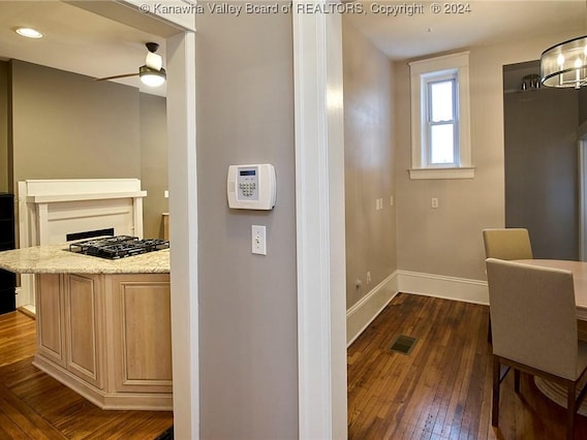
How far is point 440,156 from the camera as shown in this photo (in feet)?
13.7

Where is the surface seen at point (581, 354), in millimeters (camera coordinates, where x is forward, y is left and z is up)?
(1843, -1489, -698)

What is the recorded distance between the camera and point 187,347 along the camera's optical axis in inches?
64.1

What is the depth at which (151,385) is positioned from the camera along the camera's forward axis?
223 centimetres

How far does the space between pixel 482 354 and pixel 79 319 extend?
2.89 m

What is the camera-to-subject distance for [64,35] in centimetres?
339

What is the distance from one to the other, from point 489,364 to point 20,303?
4.79m

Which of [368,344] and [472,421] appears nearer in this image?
[472,421]

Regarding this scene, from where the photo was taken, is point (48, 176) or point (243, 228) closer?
point (243, 228)

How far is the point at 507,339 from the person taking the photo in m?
1.91

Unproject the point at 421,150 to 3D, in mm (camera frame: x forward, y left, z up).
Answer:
(4213, -1489, 813)

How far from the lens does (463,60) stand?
12.7 ft

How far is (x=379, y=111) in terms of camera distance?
3836 mm

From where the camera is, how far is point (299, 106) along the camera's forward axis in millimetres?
1274

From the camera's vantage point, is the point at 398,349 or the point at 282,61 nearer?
the point at 282,61

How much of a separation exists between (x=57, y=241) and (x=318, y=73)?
169 inches

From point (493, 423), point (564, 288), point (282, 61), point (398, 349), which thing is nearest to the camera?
point (282, 61)

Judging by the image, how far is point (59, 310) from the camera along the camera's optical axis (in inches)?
98.8

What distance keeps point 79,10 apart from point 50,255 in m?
1.88

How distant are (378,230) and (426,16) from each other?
201 cm

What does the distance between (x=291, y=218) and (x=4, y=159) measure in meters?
4.29

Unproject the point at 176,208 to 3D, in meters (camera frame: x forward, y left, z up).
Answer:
(1.63, 0.52, 0.05)

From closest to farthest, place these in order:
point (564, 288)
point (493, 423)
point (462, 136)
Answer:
point (564, 288), point (493, 423), point (462, 136)
